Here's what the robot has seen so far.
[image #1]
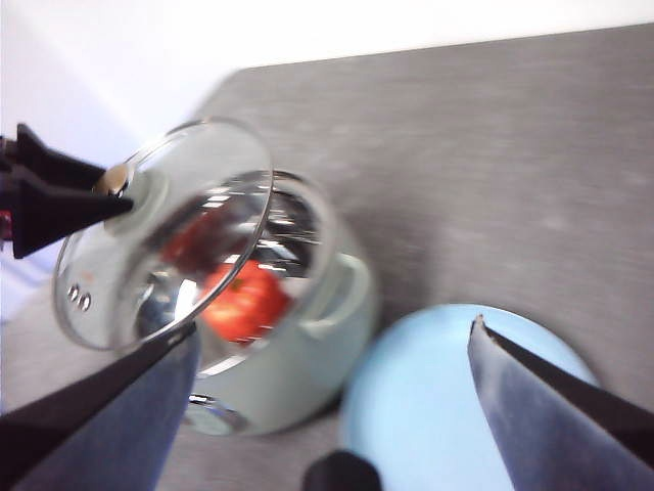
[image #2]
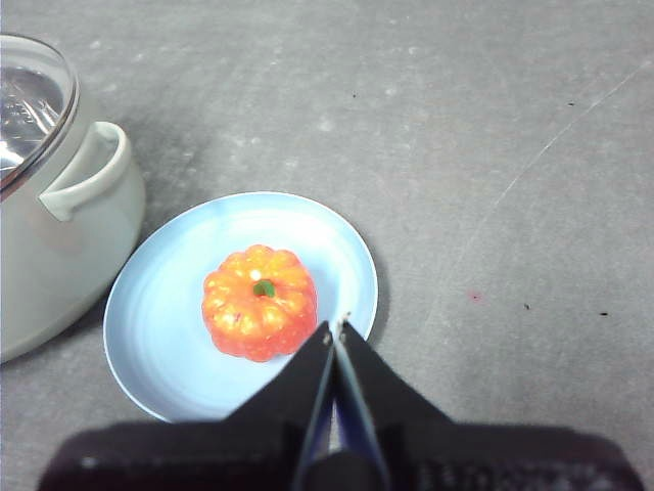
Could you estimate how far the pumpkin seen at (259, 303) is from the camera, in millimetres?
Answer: I'd say 298 millimeters.
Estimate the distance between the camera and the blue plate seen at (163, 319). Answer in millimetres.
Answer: The camera is 356 millimeters from the blue plate seen at (163, 319).
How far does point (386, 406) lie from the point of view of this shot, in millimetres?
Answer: 83 millimeters, roughly.
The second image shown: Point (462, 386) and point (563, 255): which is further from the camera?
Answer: Point (563, 255), it's more distant.
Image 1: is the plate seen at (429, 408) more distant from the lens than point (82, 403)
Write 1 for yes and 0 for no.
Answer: 1
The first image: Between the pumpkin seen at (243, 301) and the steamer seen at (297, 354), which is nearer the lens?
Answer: The steamer is closest.
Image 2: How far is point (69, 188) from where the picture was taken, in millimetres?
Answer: That's 281 millimeters.
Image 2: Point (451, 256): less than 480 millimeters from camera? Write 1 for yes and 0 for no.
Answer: 1
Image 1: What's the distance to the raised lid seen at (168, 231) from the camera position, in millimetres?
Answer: Maybe 461 millimeters.
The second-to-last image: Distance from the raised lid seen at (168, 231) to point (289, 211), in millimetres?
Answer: Estimated: 124 millimeters.
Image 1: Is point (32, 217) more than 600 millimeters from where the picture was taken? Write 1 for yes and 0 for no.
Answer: 0
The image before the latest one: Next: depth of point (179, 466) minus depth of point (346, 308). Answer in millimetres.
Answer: 113 millimeters, approximately.
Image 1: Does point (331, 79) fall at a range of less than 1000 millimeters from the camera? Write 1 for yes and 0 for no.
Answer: 1
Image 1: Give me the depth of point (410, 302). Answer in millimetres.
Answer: Approximately 477 millimeters.
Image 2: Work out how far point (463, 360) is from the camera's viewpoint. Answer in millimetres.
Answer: The depth is 324 millimeters.
